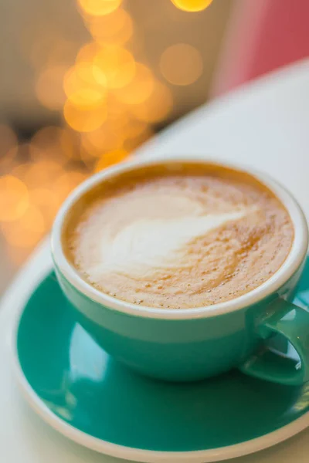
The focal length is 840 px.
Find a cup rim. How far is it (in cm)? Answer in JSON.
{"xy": [195, 311], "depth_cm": 29.0}
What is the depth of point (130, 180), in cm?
37.6
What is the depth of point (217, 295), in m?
0.308
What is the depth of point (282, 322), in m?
0.293
